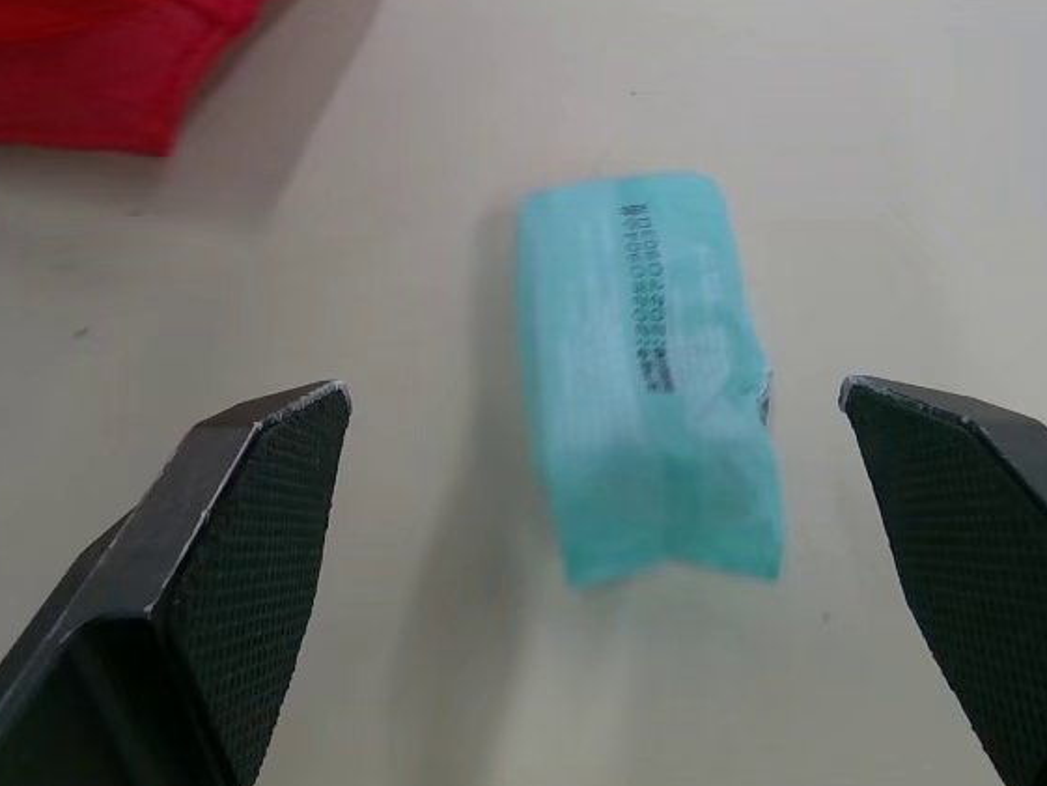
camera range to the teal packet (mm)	138
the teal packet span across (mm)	49
